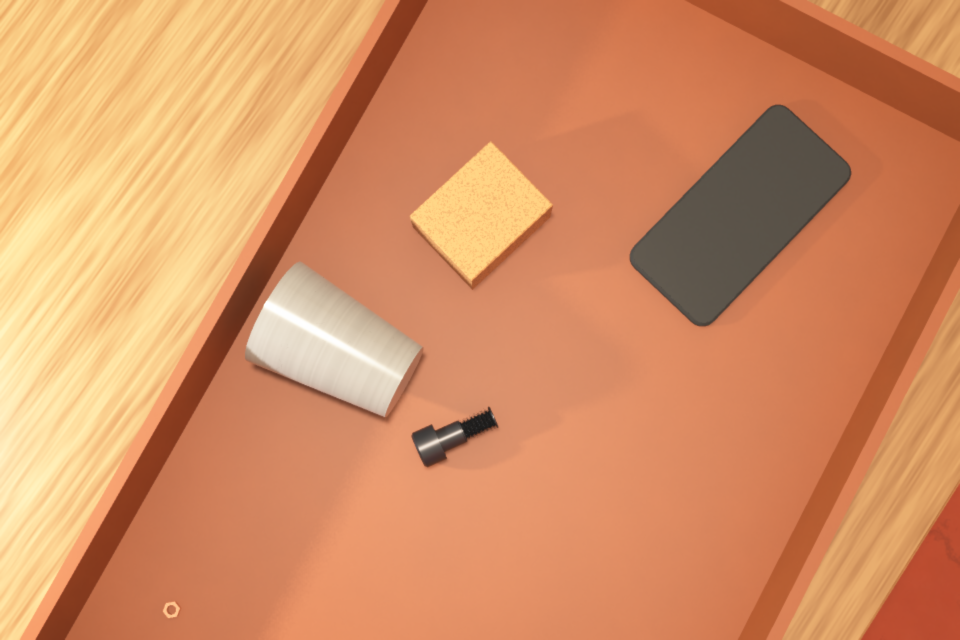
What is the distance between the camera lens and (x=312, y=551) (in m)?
0.893

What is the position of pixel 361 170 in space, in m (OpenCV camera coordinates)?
(-0.080, -0.101, 0.924)

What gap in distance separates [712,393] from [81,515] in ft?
1.392

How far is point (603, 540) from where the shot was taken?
0.892 meters

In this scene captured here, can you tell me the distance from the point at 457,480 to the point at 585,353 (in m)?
0.119

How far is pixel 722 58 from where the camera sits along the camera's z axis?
0.932 meters

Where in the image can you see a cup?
[332,342]

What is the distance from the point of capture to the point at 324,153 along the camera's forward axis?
0.881 metres

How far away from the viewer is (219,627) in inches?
34.92

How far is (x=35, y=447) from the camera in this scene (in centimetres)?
90.5

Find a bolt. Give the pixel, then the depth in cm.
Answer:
[449,436], 88.1 cm

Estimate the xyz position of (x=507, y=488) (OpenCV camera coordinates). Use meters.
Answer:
(0.018, 0.111, 0.897)

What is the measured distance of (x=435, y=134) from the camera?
927 mm

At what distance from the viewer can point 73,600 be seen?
856 millimetres

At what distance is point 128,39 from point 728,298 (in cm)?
44.6

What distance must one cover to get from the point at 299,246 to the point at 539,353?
17.7 centimetres
